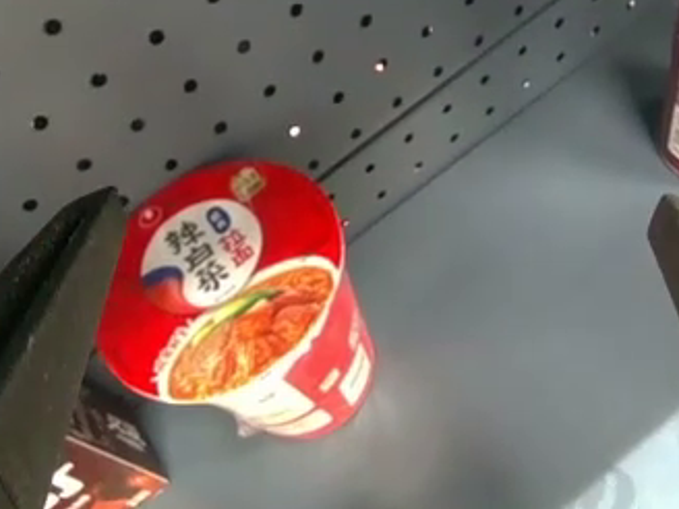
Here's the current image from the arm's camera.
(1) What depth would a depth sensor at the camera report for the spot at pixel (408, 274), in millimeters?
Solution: 348mm
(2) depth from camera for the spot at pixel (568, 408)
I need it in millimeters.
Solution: 290mm
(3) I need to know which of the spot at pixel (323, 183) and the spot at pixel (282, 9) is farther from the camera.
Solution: the spot at pixel (323, 183)
